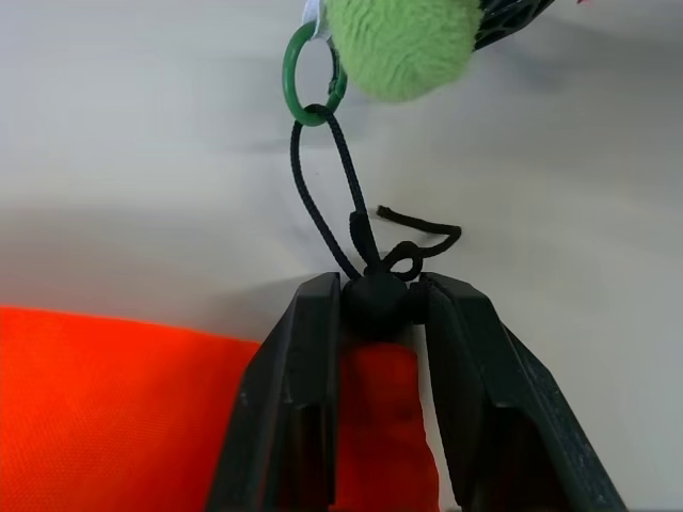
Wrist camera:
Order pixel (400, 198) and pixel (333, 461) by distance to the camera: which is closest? pixel (333, 461)
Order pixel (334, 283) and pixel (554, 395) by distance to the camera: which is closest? pixel (554, 395)
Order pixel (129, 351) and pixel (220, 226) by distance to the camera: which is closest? pixel (129, 351)
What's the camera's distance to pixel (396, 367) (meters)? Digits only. 0.091
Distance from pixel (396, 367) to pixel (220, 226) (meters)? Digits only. 0.056
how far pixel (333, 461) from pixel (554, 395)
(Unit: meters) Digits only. 0.035
